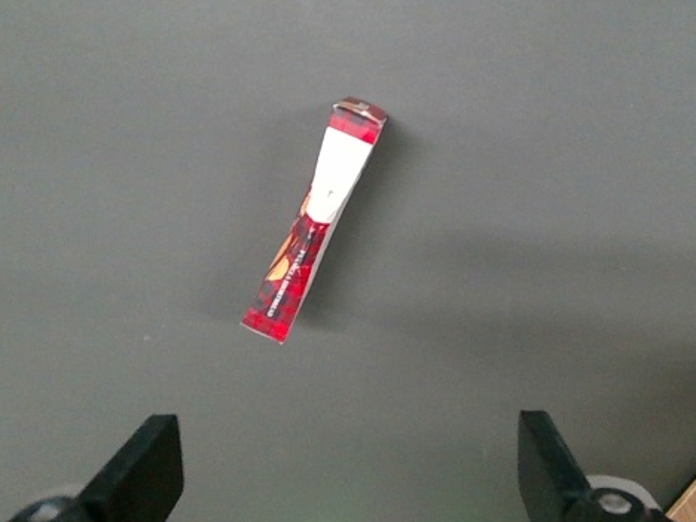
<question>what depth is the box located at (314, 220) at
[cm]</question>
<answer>46.8 centimetres</answer>
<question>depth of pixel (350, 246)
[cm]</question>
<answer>58.5 centimetres</answer>
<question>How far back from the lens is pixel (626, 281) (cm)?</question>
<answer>55.7 centimetres</answer>
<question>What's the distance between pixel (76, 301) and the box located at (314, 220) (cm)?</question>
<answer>32.8 centimetres</answer>
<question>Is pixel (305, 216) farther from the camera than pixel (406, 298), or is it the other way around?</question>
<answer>pixel (406, 298)</answer>
